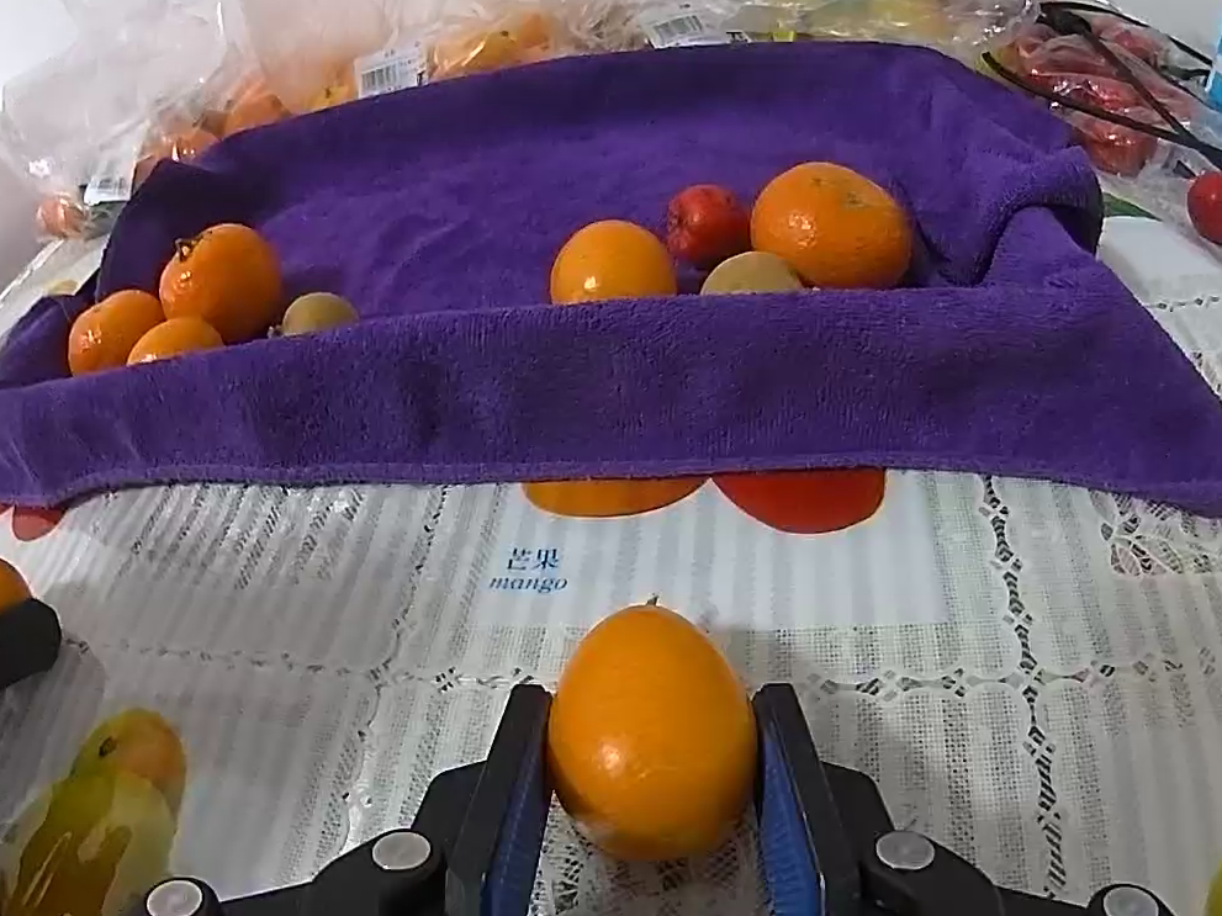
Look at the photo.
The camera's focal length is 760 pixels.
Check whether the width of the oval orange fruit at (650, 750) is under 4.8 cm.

Yes

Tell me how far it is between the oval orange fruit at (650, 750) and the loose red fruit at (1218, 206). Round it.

Around 28 cm, point to point.

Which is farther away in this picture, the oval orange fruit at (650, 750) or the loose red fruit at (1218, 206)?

The loose red fruit is more distant.

